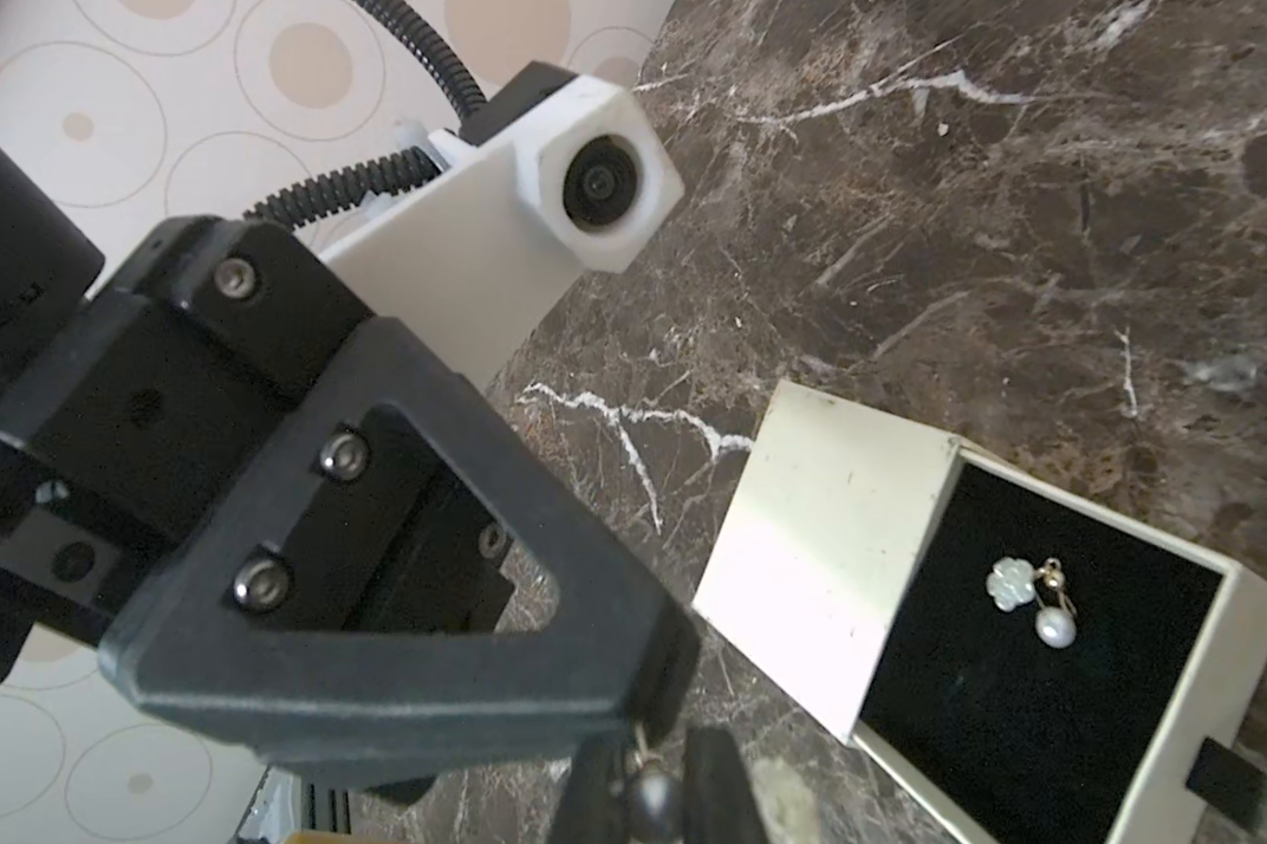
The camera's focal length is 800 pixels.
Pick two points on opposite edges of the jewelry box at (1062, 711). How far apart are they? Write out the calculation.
True size ~ 15.0 cm
Opposite edges: (711, 553), (1259, 800)
Apparent size = sqrt((1259 - 711)**2 + (800 - 553)**2) = 601 px
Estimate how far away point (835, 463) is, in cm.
23.9
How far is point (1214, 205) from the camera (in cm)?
21.5
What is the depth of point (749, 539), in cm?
25.6
